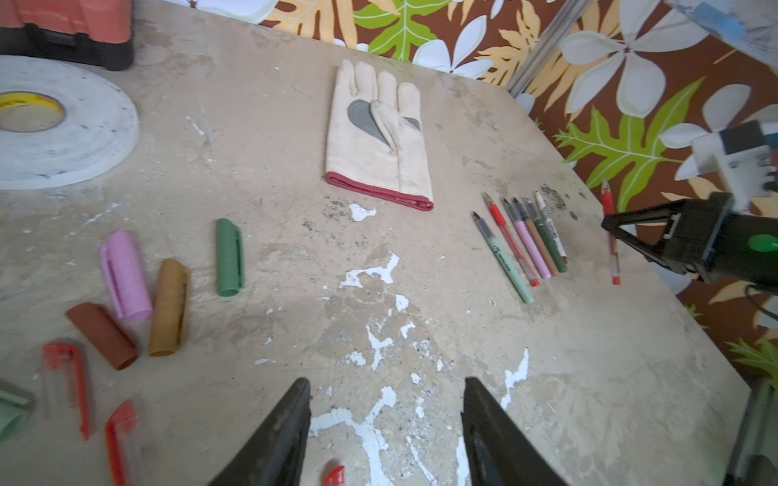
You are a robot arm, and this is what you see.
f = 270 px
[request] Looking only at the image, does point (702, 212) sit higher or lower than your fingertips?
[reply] higher
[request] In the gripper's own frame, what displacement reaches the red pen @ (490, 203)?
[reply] right 0.149 m, down 0.040 m and forward 0.300 m
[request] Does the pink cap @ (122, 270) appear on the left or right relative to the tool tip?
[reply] left
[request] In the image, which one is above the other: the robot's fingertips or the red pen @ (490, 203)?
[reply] the red pen @ (490, 203)
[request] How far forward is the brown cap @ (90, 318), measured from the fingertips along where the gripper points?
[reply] around 0.058 m
